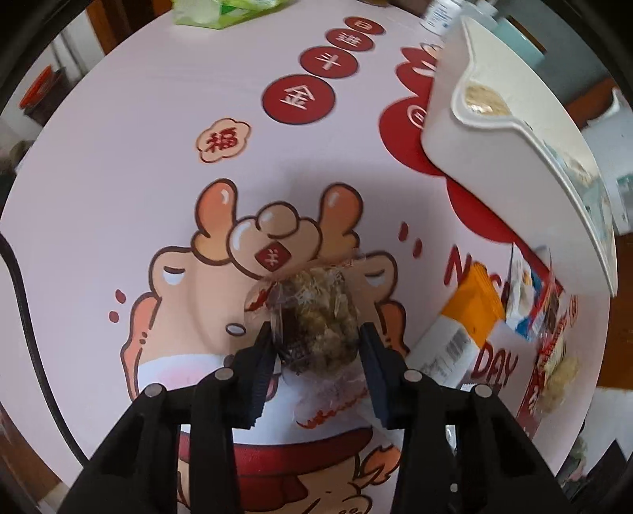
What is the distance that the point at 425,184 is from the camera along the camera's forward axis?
160mm

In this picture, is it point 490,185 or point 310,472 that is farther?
point 490,185

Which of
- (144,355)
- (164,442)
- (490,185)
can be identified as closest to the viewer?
(164,442)

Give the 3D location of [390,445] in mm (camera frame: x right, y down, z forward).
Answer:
(53, 124, 131)

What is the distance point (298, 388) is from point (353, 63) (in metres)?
0.27

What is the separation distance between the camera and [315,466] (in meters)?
0.12

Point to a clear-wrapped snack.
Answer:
[316,316]

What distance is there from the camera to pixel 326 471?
0.399 feet

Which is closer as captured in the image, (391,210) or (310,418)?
(310,418)

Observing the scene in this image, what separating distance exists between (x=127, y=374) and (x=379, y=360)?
0.484 feet

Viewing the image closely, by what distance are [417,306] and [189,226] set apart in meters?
0.15

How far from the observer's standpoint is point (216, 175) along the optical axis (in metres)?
0.14

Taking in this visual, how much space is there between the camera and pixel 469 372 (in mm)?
148

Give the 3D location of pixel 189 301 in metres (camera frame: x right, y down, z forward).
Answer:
(-0.070, 0.019, 0.123)

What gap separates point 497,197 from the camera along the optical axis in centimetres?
14.8

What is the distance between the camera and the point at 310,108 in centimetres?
15.2

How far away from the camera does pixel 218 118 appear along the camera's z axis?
14.0 cm

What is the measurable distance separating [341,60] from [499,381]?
0.33 metres
